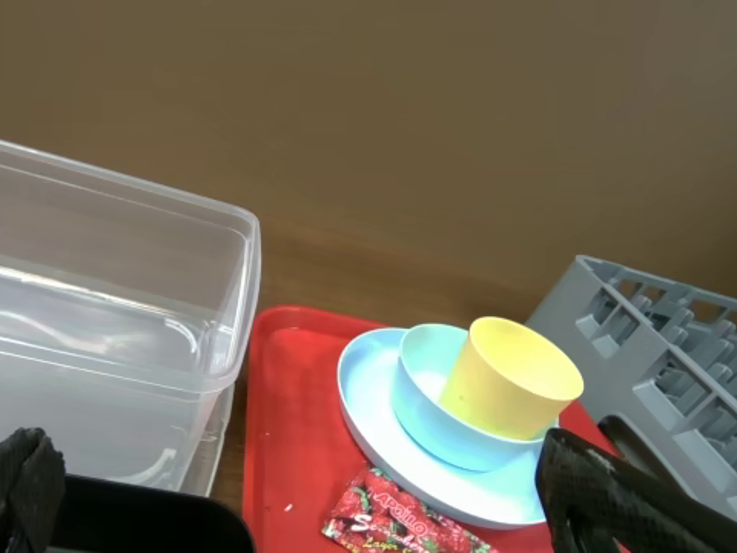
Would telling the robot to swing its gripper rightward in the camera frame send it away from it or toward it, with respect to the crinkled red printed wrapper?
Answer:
Toward it.
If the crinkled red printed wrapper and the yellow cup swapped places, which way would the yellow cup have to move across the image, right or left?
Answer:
Left.
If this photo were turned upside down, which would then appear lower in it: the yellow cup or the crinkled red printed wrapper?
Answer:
The yellow cup.
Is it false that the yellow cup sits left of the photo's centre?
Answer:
Yes.
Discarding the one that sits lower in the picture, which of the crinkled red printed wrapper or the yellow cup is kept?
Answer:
The yellow cup.
